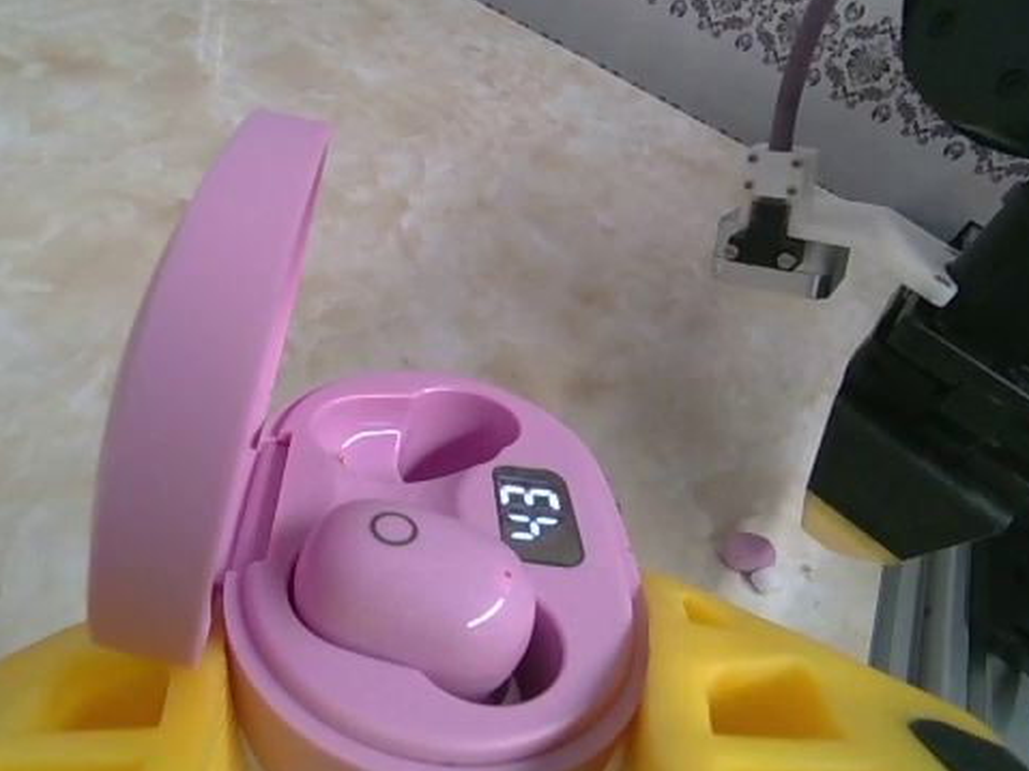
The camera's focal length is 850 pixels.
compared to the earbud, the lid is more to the left in this shot.
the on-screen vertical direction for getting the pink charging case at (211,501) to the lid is up
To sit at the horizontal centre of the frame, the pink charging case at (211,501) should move right.
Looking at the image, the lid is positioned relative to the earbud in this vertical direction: up.
